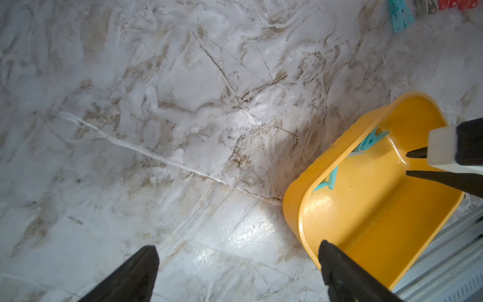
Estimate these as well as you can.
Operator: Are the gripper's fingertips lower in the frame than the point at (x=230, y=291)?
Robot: No.
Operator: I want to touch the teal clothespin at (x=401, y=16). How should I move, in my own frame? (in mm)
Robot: 269 millimeters to the right, 155 millimeters up and 286 millimeters forward, gripper frame.
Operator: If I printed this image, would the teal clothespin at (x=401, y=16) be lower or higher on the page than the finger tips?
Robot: The teal clothespin at (x=401, y=16) is higher in the image.
